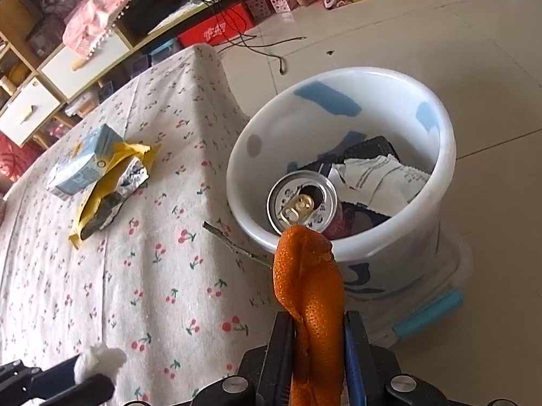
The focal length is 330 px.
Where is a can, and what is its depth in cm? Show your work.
Position in the image: (303, 197)
Endpoints: (267, 203), (338, 200)
Span in the image = √((338 - 267)² + (203 - 200)²) = 71 px
Physical span ≈ 4.9 cm
Depth = focal length × physical span / span in the image = 330 × 4.9 / 71 = 22.8 cm
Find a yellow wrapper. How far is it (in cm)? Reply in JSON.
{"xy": [123, 150], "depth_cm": 30.4}
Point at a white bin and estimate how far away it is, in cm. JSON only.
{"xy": [330, 111], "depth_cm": 32.3}
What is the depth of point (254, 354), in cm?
9.9
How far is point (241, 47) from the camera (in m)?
1.010
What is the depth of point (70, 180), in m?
0.312
